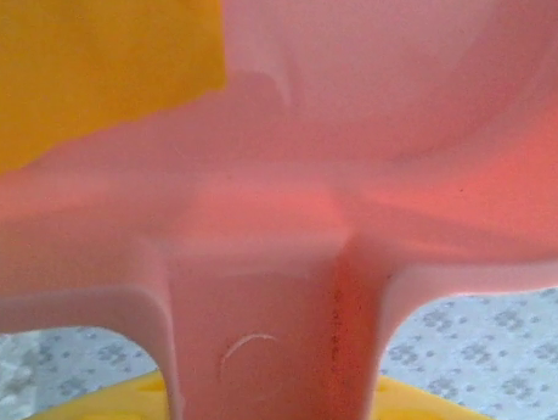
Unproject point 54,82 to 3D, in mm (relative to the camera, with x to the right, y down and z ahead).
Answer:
(-36, -20, 74)

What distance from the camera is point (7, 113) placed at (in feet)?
0.24

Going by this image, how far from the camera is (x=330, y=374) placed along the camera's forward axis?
0.06 metres

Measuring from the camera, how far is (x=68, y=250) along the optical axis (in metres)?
0.06

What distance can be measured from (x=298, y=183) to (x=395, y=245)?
22 mm

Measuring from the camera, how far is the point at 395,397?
2.91 inches

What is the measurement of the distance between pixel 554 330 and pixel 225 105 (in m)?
0.92

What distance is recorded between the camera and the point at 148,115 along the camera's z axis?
7.8 cm

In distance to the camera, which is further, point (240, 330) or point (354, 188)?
point (354, 188)

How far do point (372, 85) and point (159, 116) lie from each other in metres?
0.04

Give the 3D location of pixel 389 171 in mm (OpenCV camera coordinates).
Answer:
(19, -7, 84)

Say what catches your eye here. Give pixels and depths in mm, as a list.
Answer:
- pink dustpan (403, 63): 84 mm

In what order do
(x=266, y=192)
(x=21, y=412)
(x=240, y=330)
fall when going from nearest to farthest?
(x=240, y=330) → (x=266, y=192) → (x=21, y=412)

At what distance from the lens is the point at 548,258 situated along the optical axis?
0.06m

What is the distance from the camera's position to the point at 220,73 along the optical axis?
0.257 feet

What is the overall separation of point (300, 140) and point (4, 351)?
70.1cm

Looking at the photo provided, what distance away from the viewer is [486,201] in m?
0.08

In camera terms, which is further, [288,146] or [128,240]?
[288,146]
